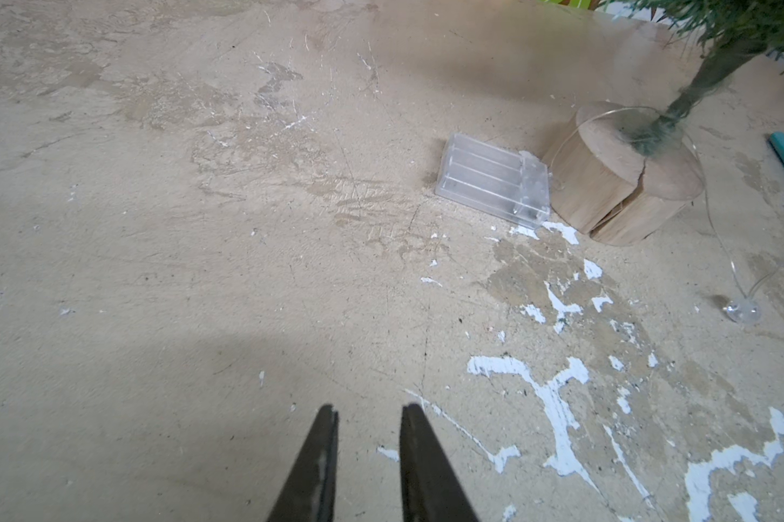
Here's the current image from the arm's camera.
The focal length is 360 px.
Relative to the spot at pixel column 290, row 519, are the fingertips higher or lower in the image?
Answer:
higher
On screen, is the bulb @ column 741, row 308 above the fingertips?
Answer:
yes
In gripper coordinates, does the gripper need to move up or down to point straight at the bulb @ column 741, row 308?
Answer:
down
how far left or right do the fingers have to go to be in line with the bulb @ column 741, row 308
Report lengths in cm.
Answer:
26.3 cm right
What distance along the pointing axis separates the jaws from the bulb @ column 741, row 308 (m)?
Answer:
0.140 m
